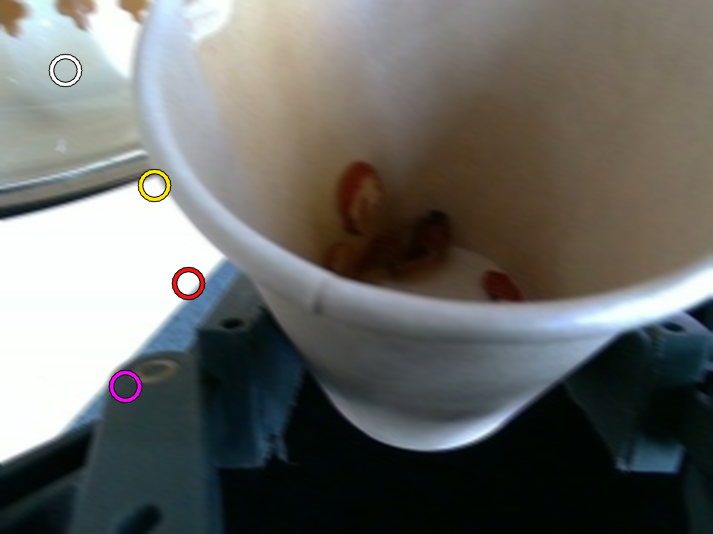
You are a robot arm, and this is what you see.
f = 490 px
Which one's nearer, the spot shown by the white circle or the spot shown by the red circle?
spot shown by the white circle
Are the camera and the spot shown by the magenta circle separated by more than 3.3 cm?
yes
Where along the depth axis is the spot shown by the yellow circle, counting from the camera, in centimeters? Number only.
23.6
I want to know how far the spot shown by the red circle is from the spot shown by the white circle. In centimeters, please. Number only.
18.2
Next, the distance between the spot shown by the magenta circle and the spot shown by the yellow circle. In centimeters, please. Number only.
18.8
